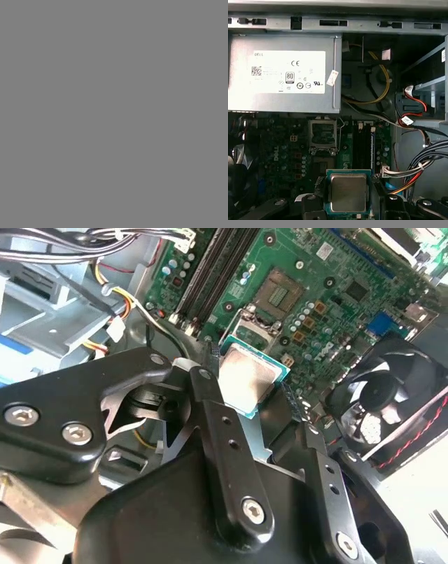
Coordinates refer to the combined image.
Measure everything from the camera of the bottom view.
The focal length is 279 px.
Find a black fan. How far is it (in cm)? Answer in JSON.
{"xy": [381, 402], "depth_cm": 22.6}
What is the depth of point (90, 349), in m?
0.27
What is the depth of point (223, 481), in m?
0.07
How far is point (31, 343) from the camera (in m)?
0.17
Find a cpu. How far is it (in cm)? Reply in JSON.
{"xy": [244, 377], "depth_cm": 14.9}
